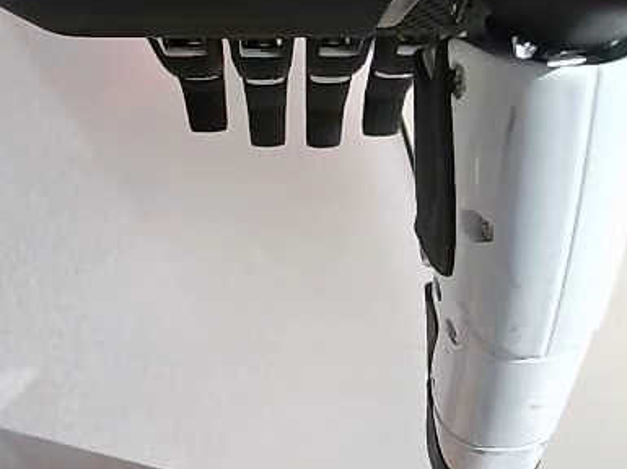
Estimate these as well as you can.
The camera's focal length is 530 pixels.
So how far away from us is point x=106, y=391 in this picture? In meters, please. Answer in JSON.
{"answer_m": 0.487}
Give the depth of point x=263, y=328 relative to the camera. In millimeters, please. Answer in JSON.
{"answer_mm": 665}
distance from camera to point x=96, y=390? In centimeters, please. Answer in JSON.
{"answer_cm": 48.0}
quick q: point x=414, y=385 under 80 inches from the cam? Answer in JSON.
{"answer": true}
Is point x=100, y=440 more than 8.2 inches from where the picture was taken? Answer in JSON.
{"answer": true}
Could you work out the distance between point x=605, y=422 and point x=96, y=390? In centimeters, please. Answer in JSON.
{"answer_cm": 97.0}
